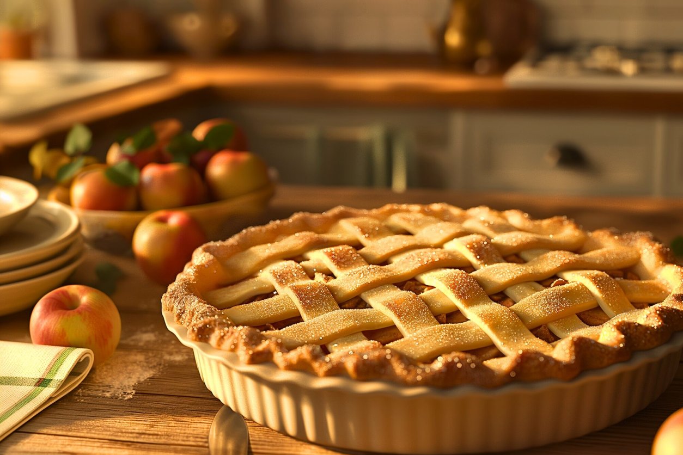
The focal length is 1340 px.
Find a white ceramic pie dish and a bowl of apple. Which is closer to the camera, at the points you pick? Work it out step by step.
White ceramic pie dish: at (434, 406), depth ≈ 77.5 cm
Bowl of apple: at (159, 179), depth ≈ 109.3 cm
Depths: 77.5 < 109.3
Closer to the camera: white ceramic pie dish
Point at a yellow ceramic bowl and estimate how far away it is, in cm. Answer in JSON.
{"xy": [204, 214], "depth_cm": 109.3}
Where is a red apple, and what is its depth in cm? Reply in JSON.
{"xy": [77, 320], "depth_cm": 89.0}
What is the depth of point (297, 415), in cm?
80.0
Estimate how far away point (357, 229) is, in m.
0.991
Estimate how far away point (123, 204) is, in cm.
109.2
